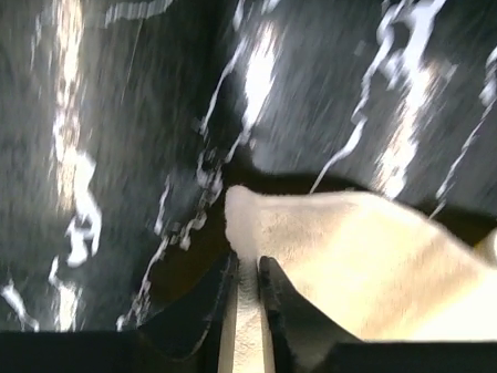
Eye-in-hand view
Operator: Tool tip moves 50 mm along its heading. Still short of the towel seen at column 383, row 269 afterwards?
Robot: no
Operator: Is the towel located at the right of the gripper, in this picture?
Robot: yes
